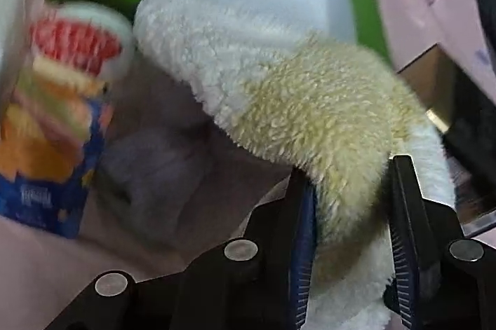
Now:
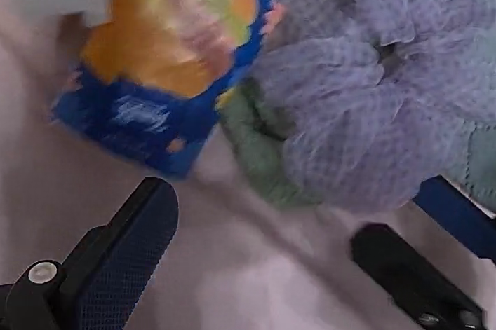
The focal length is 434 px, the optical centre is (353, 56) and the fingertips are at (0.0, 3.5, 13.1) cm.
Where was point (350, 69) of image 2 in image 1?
[165, 149]
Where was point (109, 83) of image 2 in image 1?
[12, 179]
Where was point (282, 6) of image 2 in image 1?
[110, 109]
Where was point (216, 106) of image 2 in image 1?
[82, 184]
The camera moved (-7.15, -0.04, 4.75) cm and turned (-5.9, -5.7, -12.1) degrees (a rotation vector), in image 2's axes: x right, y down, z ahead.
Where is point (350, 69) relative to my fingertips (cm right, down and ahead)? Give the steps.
Match in image 1: (165, 149)
Lens distortion: too large to triangulate
Estimated depth ≈ 14.5 cm
Right of the camera = (x − centre x) × depth ÷ focal length = (350 − 353) × 14.5 ÷ 434 = -0.1 cm
Down from the camera = (y − centre y) × depth ÷ focal length = (69 − 56) × 14.5 ÷ 434 = 0.4 cm
Offset = (right, down, depth) − fingertips = (-0.1, 0.4, 14.5) − (0.0, 3.5, 13.1) = (-0.1, -3.1, 1.4) cm
Is that point where the fingertips would close? no
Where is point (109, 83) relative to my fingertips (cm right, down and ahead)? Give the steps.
Match in image 1: (12, 179)
Lens distortion: too large to triangulate
Estimated depth ≈ 11.2 cm
Right of the camera ≈ -7.1 cm
Down from the camera ≈ 0.8 cm
Offset = (right, down, depth) − fingertips = (-7.1, 0.8, 11.2) − (0.0, 3.5, 13.1) = (-7.1, -2.7, -1.9) cm
Is that point where the fingertips would close? no
